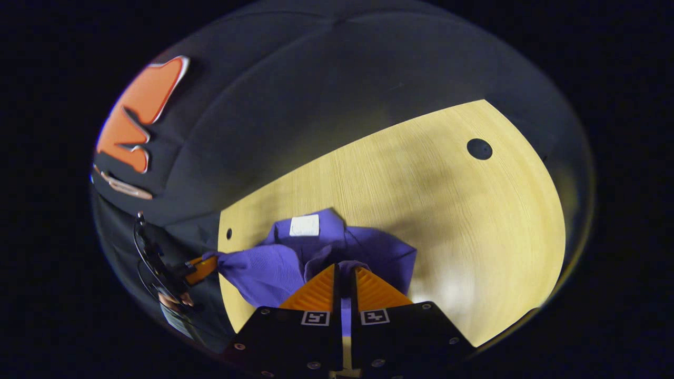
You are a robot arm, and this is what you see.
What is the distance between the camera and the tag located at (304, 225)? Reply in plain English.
Looks like 0.371 meters.
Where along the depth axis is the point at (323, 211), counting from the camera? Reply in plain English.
It's roughly 0.357 meters from the lens.
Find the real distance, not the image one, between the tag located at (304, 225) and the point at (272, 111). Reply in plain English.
Looks like 0.274 meters.
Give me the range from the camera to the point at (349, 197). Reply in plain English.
Approximately 0.358 meters.
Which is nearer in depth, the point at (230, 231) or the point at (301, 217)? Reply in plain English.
Looks like the point at (301, 217).
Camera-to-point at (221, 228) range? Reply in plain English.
The camera is 0.624 meters from the point at (221, 228).
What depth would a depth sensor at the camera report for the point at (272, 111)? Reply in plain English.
Approximately 0.238 meters.
